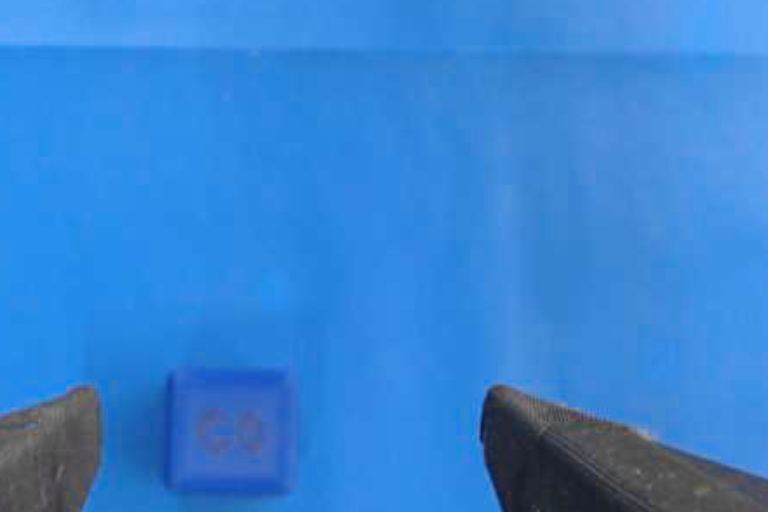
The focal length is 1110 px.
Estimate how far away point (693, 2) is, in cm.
39.3
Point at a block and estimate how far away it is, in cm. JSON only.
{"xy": [230, 431], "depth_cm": 33.4}
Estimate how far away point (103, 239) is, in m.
0.38
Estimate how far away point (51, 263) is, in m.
0.38
